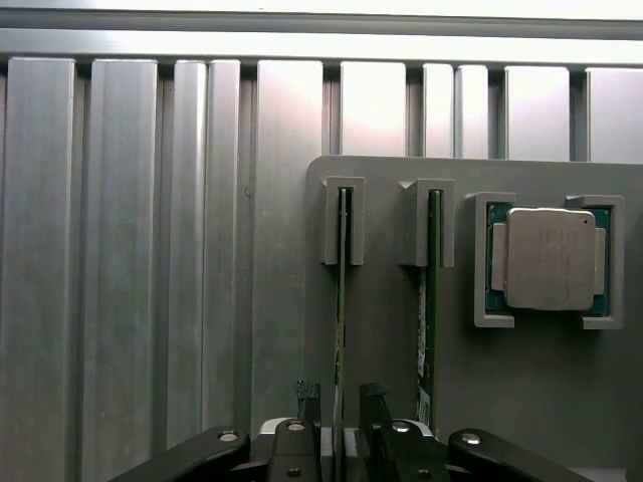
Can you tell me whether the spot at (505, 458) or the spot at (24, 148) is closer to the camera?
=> Checking the spot at (505, 458) against the spot at (24, 148), the one with less depth is the spot at (505, 458).
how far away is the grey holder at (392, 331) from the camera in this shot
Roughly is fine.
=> In camera coordinates, the grey holder at (392, 331) has a depth of 179 mm.
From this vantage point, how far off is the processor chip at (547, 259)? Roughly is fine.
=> In this image, the depth of the processor chip at (547, 259) is roughly 166 mm.
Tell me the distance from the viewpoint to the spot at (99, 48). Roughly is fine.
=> The spot at (99, 48) has a depth from the camera of 188 mm.
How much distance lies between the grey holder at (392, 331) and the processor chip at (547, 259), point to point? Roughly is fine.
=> In the real scene, the grey holder at (392, 331) and the processor chip at (547, 259) are separated by 72 mm, point to point.
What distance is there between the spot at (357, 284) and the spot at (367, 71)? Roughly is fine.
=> The actual distance between the spot at (357, 284) and the spot at (367, 71) is close to 102 mm.
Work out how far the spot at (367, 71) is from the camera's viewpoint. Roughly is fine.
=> The z-distance from the camera to the spot at (367, 71) is 189 mm.
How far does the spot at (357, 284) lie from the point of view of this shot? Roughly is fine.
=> The z-distance from the camera to the spot at (357, 284) is 180 mm.
